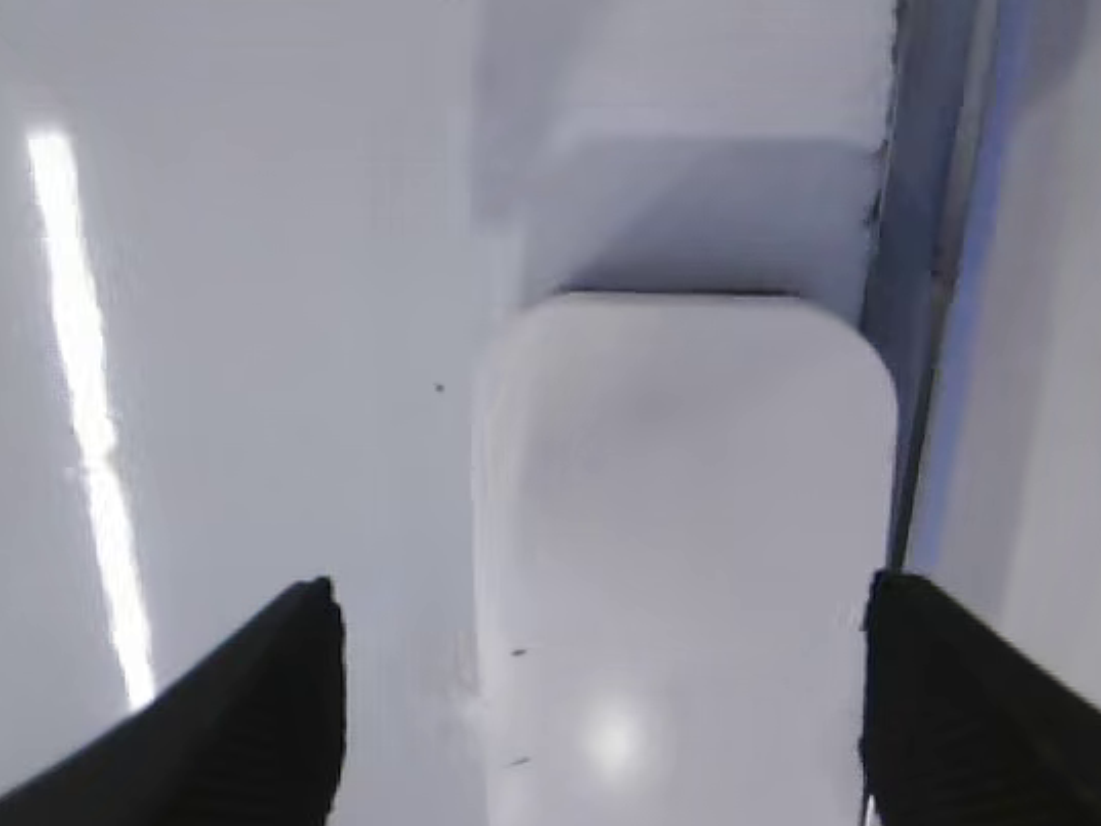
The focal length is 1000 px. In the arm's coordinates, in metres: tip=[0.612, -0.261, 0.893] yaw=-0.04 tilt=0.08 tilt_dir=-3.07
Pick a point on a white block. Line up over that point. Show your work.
White block: at (681, 611)
Spot straight below the gripper: (613, 494)
Gap right in the image ≈ 0.012 m
Gap up in the image ≈ -0.020 m
Image right, in the arm's axes = (cos(yaw), sin(yaw)) = (cos(-0.04), sin(-0.04)) = (0.999, -0.040)
Image up, in the arm's axes = (-sin(yaw), cos(yaw)) = (0.040, 0.999)
Move = gap right × image right + gap up × image up = 0.012 × (0.999, -0.040) + (-0.020) × (0.040, 0.999) = (0.011, -0.020) m
Goal = tip + move = (0.612, -0.261) + (0.011, -0.020) = (0.623, -0.281) m
Length of the move = √(0.011² + (-0.020)²) = 0.023 m
Lined up before moving (within 0.02 m)? 0.023 ≥ 0.02, so no
